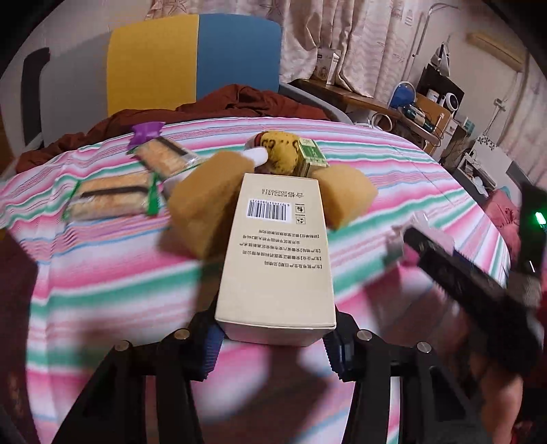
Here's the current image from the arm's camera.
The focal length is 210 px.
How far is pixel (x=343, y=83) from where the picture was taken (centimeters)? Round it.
89
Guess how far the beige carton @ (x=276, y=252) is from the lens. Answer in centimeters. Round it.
10
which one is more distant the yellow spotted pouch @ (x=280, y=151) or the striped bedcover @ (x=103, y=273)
yellow spotted pouch
